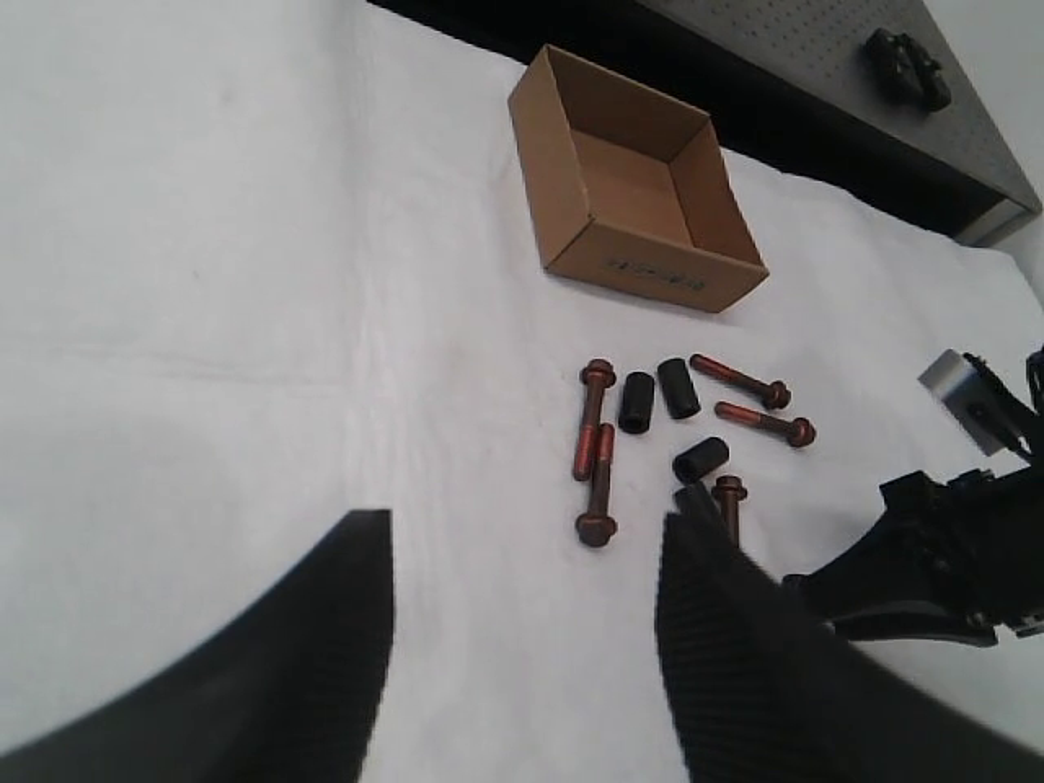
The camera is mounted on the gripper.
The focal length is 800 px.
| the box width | 0.172 meters |
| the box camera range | 0.574 meters |
